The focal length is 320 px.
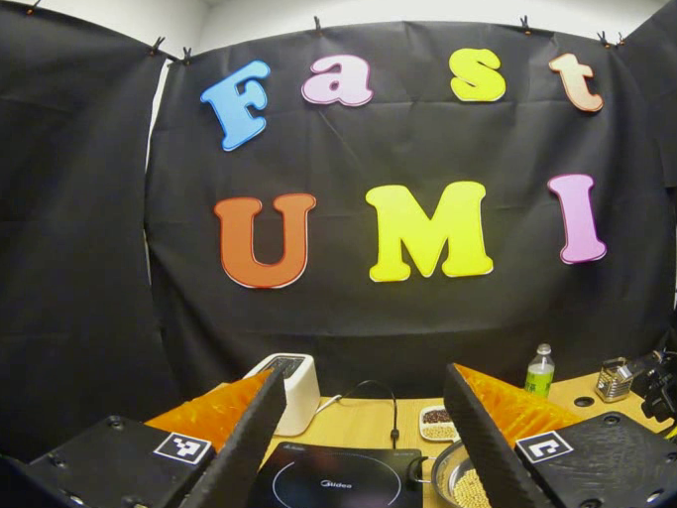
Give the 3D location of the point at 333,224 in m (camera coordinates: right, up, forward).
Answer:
(-0.014, 0.090, 0.863)

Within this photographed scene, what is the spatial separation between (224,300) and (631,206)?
1276mm

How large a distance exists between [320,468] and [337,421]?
236mm

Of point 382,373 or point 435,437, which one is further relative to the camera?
point 382,373

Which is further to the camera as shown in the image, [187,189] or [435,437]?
[187,189]

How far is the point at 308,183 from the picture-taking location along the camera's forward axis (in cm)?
87.6

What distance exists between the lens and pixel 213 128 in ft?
3.020

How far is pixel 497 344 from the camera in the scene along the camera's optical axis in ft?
2.506

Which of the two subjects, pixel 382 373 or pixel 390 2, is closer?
pixel 382 373

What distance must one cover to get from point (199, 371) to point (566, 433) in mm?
1065

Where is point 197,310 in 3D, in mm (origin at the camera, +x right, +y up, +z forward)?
(-436, -199, 898)

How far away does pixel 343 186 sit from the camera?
86.0 centimetres

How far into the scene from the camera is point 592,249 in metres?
0.681

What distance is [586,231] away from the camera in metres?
0.688

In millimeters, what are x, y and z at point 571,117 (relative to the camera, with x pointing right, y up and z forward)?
(713, 474, 696)

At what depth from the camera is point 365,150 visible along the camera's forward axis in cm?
85.0

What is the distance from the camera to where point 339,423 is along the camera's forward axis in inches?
25.14

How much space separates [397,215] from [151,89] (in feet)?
3.342

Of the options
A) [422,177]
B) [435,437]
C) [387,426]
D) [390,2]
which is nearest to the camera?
[435,437]

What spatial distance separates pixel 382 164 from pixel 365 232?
0.224m

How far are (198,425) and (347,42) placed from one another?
1.171 metres

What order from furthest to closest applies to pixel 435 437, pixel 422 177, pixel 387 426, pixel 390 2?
pixel 390 2, pixel 422 177, pixel 387 426, pixel 435 437

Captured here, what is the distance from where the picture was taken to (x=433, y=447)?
0.494 meters
